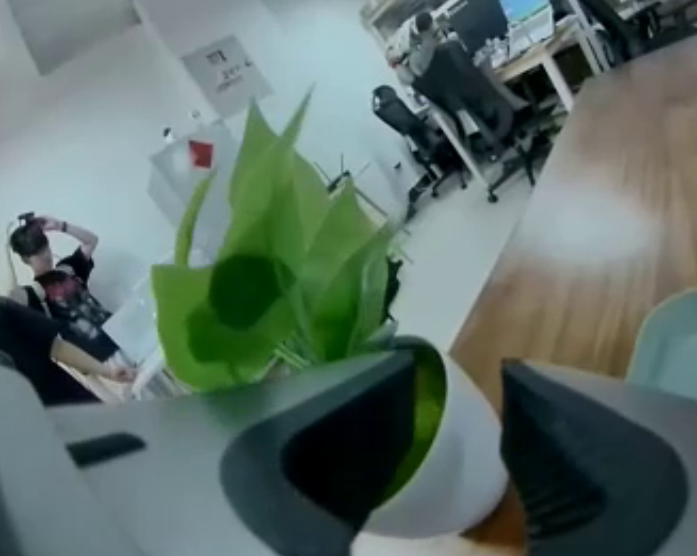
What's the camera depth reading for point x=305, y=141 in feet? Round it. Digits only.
8

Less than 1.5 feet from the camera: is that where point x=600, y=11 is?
no

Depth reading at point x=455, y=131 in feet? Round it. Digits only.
6

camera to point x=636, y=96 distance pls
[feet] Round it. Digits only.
1

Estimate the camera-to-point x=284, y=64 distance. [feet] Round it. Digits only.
8

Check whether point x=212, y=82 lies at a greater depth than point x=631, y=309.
yes

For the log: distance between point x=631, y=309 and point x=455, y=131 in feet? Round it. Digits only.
7

